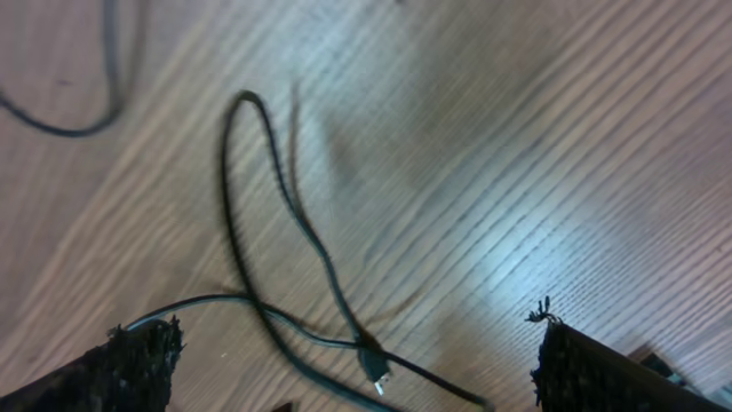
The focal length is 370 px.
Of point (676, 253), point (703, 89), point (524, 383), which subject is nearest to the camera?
point (703, 89)

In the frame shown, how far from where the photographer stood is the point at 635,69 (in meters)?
0.199

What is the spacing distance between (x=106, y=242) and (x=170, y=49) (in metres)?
0.141

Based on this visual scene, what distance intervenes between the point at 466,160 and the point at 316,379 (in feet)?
0.652

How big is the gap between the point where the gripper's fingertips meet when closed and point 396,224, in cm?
14.6

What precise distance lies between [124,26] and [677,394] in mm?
273

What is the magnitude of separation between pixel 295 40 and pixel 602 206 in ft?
0.677

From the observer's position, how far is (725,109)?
20.2 cm

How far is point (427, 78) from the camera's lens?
208 mm

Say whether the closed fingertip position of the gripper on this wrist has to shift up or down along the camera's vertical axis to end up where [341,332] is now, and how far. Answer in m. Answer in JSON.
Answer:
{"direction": "down", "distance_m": 0.058}

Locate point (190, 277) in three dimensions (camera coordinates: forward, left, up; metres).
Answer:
(0.262, 0.122, -0.052)

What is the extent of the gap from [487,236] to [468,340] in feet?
0.268

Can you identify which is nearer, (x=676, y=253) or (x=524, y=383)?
(x=676, y=253)

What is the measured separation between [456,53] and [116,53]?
19.6cm

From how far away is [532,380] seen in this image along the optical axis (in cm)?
27.1

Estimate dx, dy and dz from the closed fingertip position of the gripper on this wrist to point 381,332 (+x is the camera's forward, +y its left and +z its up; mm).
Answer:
(172, -14, -57)

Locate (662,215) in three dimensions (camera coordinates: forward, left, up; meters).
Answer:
(0.224, -0.183, -0.007)

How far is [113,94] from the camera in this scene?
0.222 metres

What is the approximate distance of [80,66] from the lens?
218 mm

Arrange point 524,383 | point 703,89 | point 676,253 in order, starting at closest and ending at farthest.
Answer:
point 703,89
point 676,253
point 524,383

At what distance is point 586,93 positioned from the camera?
0.204 meters

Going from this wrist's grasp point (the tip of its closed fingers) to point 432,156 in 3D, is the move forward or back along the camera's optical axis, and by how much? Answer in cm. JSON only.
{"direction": "forward", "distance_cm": 12.7}

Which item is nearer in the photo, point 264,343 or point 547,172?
point 547,172

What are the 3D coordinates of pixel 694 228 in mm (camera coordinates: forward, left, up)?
(226, -204, -15)

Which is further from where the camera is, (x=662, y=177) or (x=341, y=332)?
(x=341, y=332)

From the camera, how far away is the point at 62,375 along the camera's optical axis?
0.062 meters

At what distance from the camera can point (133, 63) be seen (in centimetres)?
21.5
